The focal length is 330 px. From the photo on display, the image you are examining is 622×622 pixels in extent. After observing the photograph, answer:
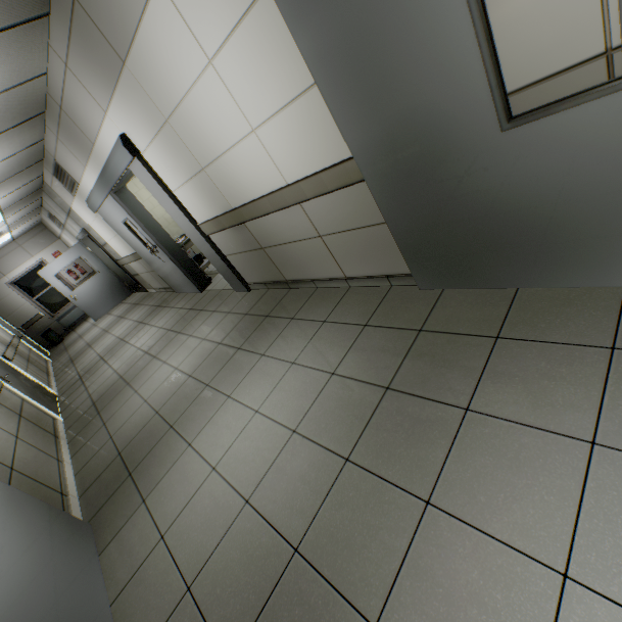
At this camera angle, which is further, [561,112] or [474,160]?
[474,160]

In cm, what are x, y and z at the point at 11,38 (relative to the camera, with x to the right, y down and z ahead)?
(-260, -237, 282)

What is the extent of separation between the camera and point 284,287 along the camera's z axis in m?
4.11

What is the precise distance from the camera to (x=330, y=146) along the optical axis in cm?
221

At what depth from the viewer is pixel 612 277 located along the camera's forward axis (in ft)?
5.61

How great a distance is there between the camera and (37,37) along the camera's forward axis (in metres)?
3.02

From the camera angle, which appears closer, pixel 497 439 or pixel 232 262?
pixel 497 439

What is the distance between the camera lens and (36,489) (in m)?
2.79

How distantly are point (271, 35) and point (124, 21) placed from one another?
4.73ft

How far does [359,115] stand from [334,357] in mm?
1656

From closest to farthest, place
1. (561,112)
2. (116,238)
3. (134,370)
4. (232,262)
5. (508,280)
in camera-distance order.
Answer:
(561,112) → (508,280) → (232,262) → (134,370) → (116,238)

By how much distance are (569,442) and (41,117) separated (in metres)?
6.53

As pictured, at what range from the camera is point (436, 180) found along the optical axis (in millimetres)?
1874

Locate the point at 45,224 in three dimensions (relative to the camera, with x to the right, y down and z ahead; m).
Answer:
(-9.02, -2.95, 11.05)

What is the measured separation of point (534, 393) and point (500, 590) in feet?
2.71

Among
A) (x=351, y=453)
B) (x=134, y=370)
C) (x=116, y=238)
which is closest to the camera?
(x=351, y=453)

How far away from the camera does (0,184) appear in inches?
222

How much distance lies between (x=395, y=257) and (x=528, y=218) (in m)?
1.02

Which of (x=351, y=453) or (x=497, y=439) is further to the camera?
(x=351, y=453)

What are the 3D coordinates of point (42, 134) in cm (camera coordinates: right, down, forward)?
(-409, -269, 495)

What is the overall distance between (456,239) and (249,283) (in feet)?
10.4

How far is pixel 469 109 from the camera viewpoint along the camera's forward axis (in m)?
1.53

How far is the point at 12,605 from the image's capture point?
154 centimetres
